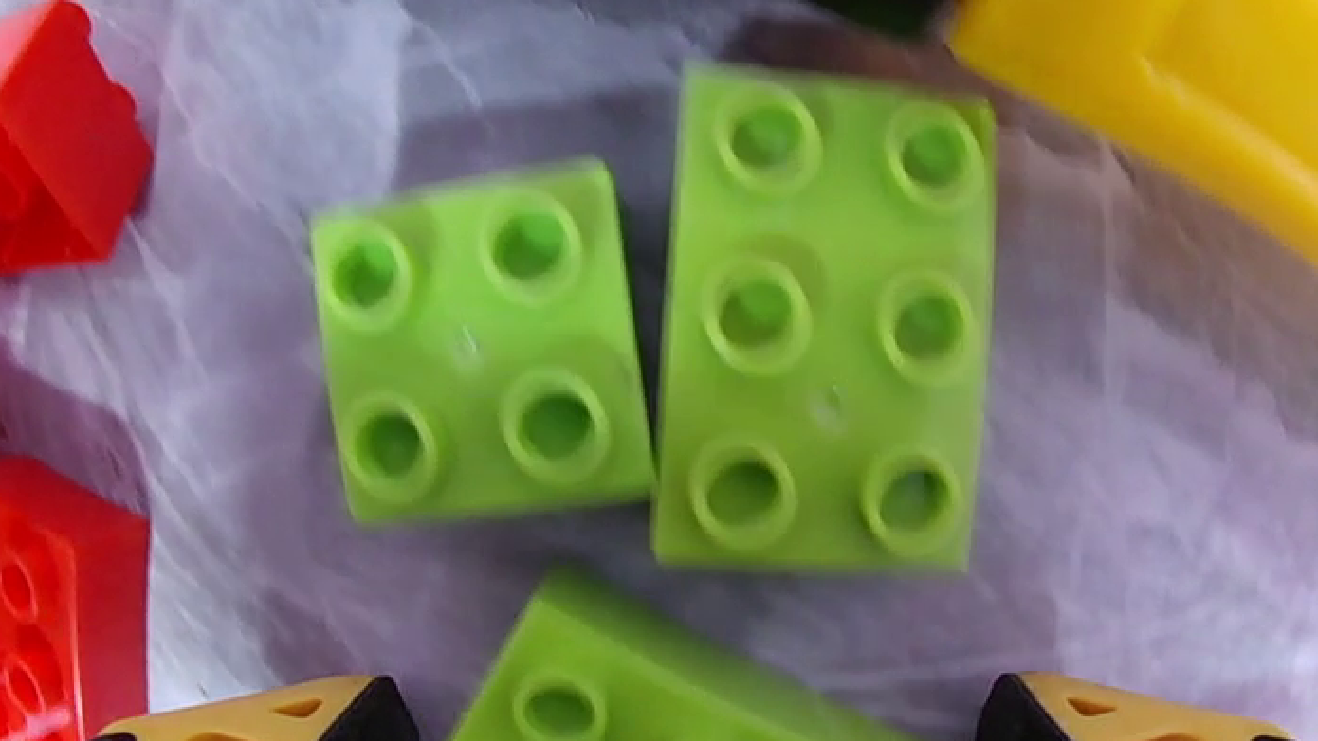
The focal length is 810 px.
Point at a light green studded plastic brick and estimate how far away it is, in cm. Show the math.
Location: (473, 300)
Endpoints: (456, 184), (503, 510)
Apparent size = √((503 - 456)² + (510 - 184)²) = 329 px
True size ≈ 3.1 cm
Distance from the camera = focal length × true size / apparent size = 810 × 3.1 / 329 = 7.6 cm
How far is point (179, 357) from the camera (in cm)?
9.3
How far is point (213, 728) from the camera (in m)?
0.068
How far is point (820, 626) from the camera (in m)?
0.093
